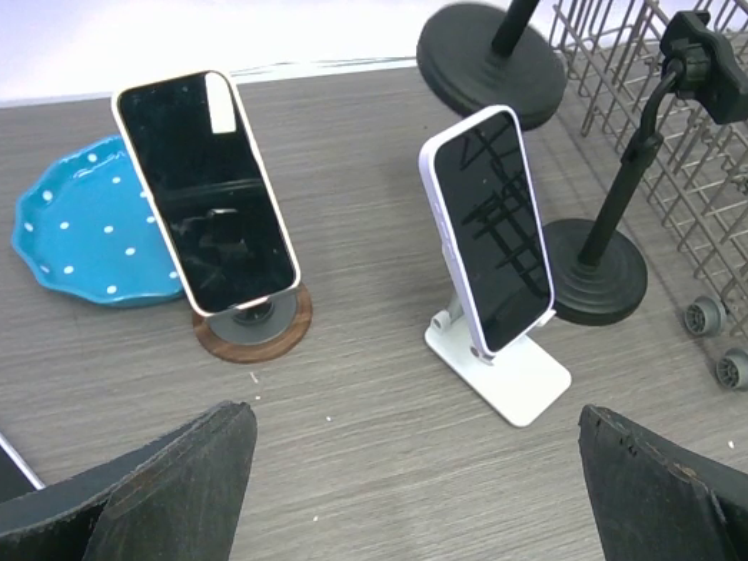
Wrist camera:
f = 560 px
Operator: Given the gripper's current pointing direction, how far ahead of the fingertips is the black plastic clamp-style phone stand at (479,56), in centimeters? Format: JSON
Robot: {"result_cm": 32.6}
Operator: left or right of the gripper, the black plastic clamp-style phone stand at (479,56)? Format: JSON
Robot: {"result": "right"}
